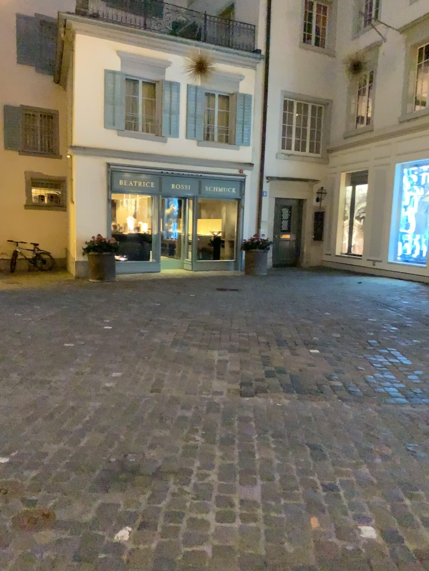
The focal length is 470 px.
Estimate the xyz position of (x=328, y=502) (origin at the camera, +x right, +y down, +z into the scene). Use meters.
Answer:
(0.53, 1.03, 2.20)

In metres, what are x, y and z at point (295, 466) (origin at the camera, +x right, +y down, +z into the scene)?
(0.43, 1.00, 2.54)

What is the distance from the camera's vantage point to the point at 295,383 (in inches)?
154

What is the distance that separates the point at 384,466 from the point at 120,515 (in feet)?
4.63

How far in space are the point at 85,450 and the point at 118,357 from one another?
191 cm

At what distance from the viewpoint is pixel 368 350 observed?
16.1ft

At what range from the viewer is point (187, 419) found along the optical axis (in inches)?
124

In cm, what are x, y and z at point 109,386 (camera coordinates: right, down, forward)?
(-82, 85, 376)

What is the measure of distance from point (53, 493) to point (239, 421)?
129 cm

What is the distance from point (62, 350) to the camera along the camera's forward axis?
4.72 meters

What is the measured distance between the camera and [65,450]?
8.70ft

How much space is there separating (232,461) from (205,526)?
598 millimetres

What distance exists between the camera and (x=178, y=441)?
9.22 ft

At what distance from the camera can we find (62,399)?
11.3ft

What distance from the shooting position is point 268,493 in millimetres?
2264

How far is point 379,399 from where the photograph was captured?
359cm
